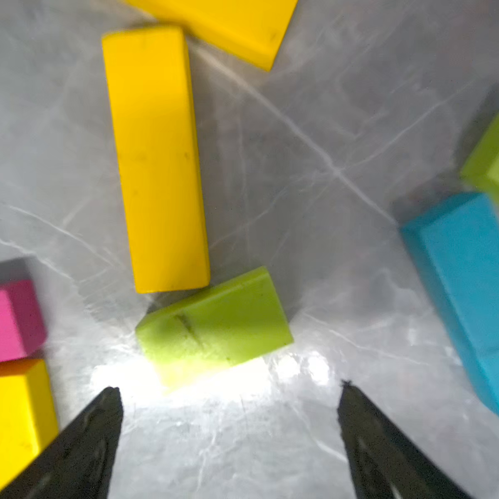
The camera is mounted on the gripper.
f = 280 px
Q: in the gripper frame, how should the end effector translate to align with the blue block at (455,240)?
[A] 3.6 inches left, then 1.6 inches up [B] 3.6 inches right, then 1.6 inches down [C] 3.6 inches left, then 1.6 inches down [D] 3.6 inches right, then 1.6 inches up
Answer: [D] 3.6 inches right, then 1.6 inches up
In this image, how far are the gripper's fingertips from the yellow block at (147,63)?
[A] 4.5 inches [B] 2.7 inches
Answer: [A] 4.5 inches
if the hand moves 3 inches straight ahead, does it still fall short of the blue block at (455,240)
[A] Yes [B] No
Answer: [B] No
fingertips—the green block at (224,326) distance?
[A] 1.1 inches [B] 0.6 inches [C] 2.0 inches
Answer: [A] 1.1 inches
